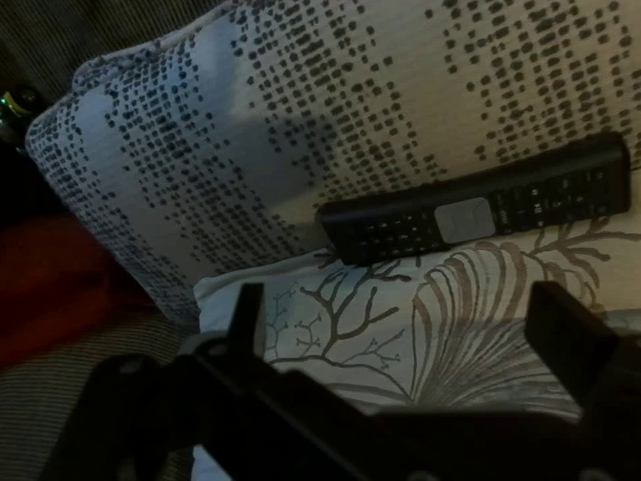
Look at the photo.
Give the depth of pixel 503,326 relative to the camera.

311 millimetres

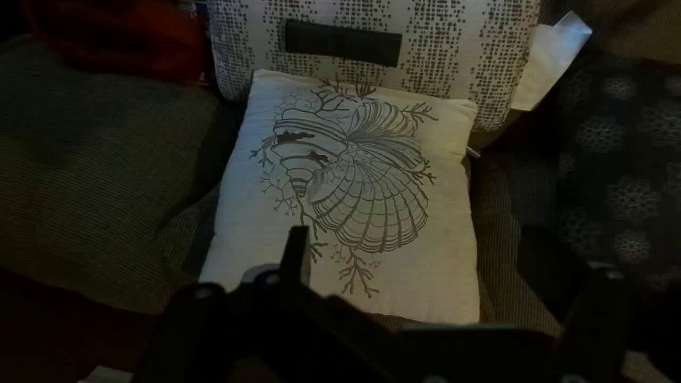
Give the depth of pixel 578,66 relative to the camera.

759 millimetres

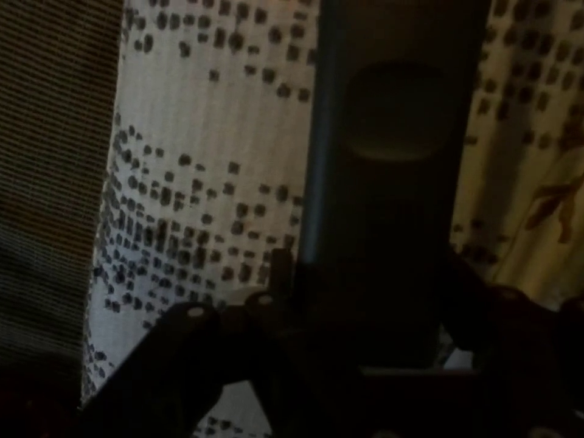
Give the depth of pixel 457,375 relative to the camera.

97 millimetres

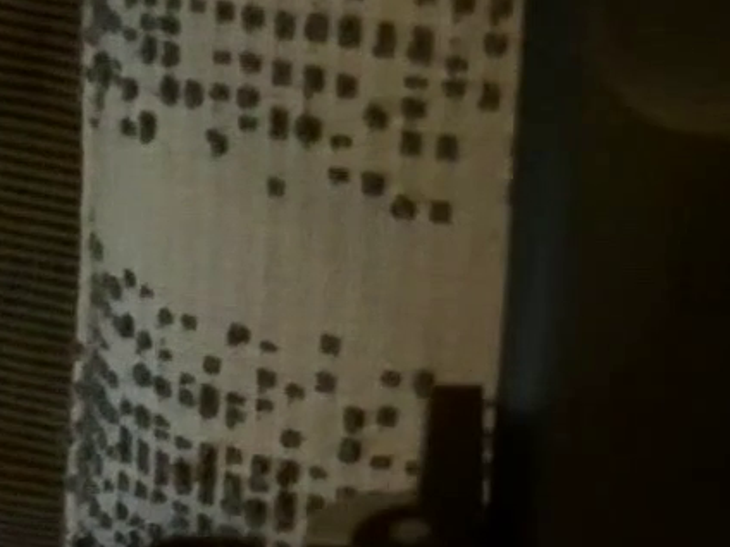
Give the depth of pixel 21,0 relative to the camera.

427 millimetres

